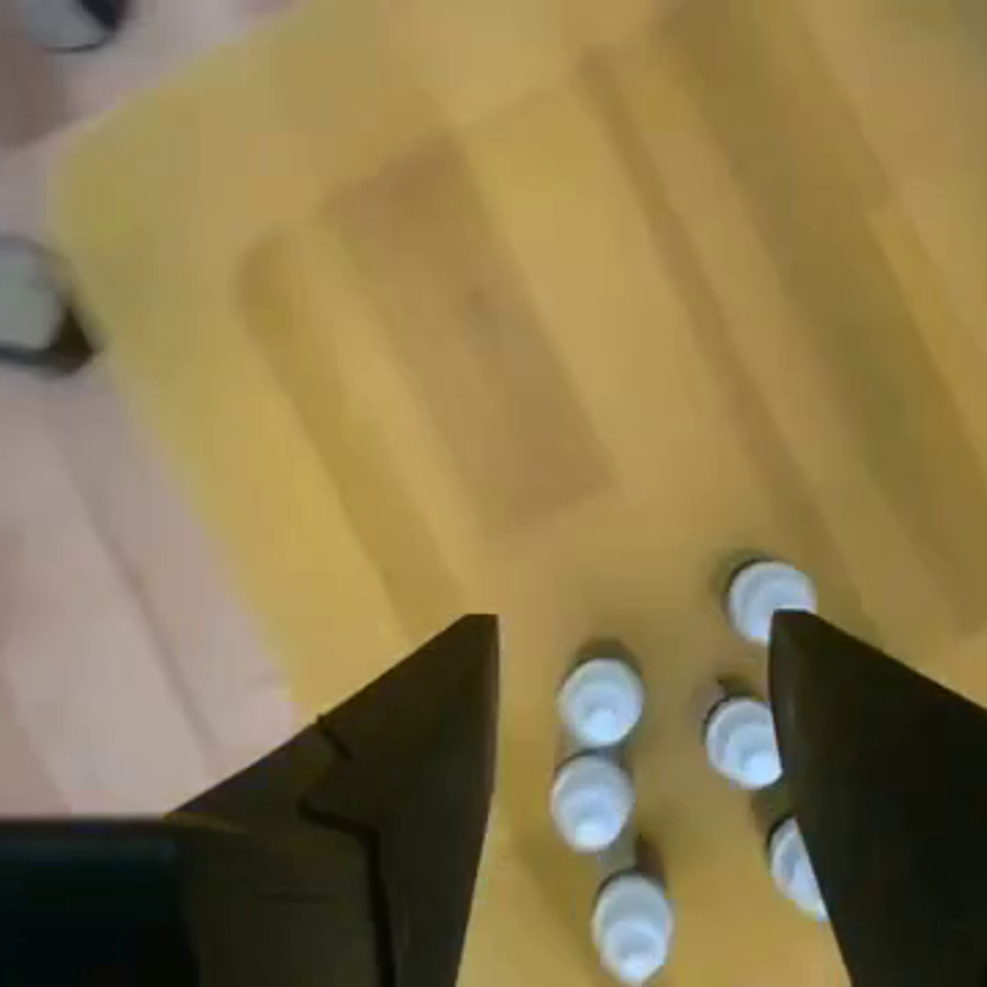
Along the gripper's pointing direction, how far is the fingertip plane from the white cap at [637, 917] in centimetres? Digits only.
Answer: 5.6
